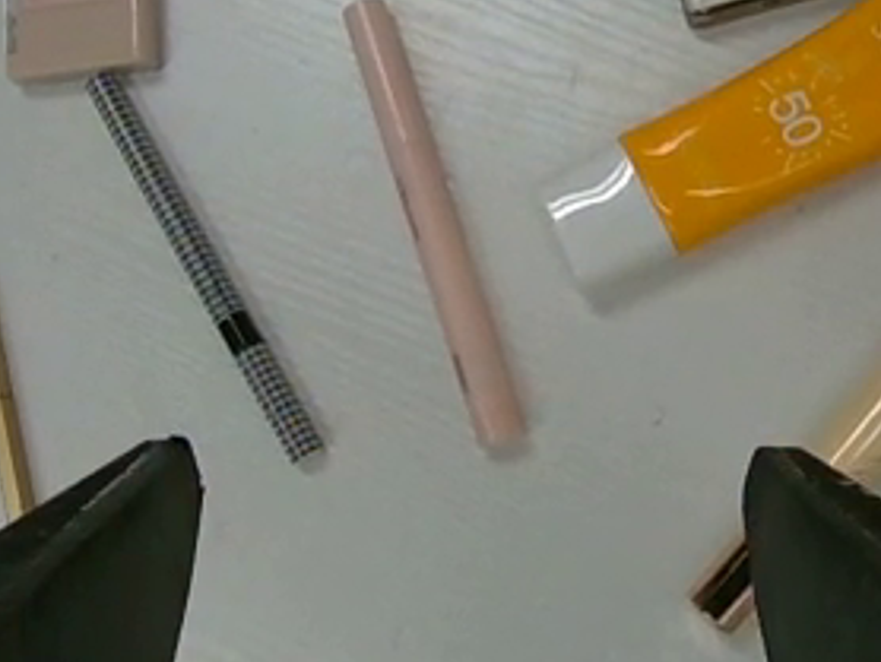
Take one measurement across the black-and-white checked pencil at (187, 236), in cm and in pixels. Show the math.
True size ≈ 12.8 cm
Edge pixels: (97, 73), (310, 455)
Size in pixels = √((310 - 97)² + (455 - 73)²) = 437 px
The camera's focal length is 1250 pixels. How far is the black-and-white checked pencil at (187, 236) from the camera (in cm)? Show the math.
Distance from the camera = focal length · true size / size in pixels = 1250 · 12.8 / 437 = 36.6 cm
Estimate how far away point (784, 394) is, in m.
0.327
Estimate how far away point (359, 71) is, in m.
0.356
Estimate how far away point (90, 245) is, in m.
0.366
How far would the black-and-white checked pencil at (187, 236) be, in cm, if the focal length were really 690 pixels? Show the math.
Distance from the camera = focal length · true size / size in pixels = 690 · 12.8 / 437 = 20.2 cm
